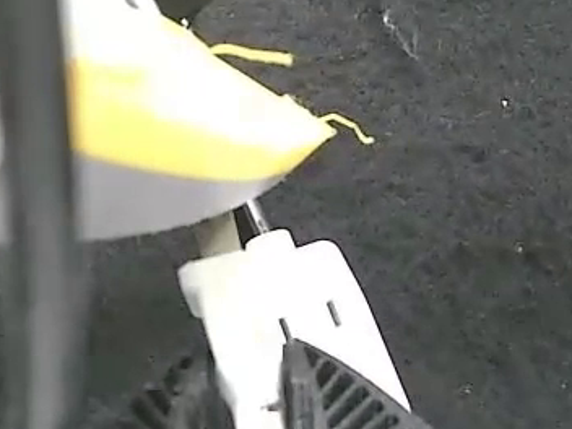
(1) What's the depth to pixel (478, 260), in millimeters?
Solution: Roughly 197 mm.
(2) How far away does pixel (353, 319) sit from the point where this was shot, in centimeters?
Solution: Close to 15.4 cm.
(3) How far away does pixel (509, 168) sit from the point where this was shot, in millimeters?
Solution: It's roughly 208 mm from the lens.
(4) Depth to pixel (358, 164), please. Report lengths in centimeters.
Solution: Pixel (358, 164) sits about 20.2 cm away.
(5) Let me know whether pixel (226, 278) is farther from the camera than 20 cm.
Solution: no
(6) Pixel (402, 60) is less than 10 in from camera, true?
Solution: yes
